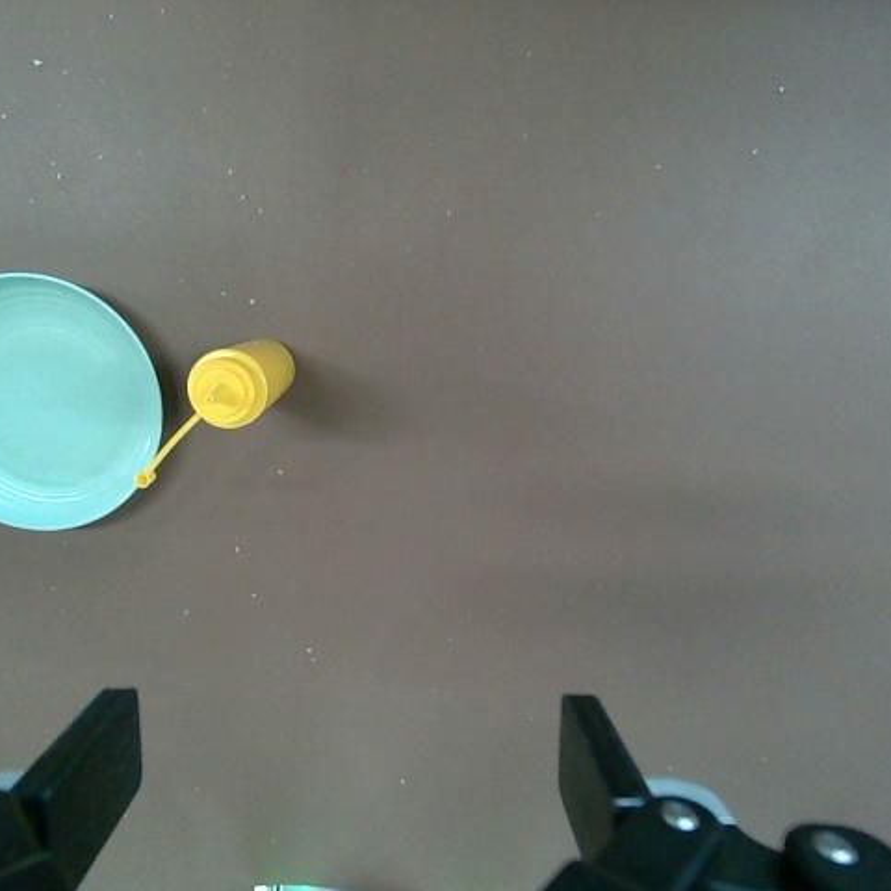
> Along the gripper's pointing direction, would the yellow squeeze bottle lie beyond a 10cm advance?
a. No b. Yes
b
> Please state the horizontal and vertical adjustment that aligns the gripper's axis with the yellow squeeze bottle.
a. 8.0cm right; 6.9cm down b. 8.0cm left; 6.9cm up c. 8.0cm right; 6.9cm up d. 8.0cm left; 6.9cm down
b
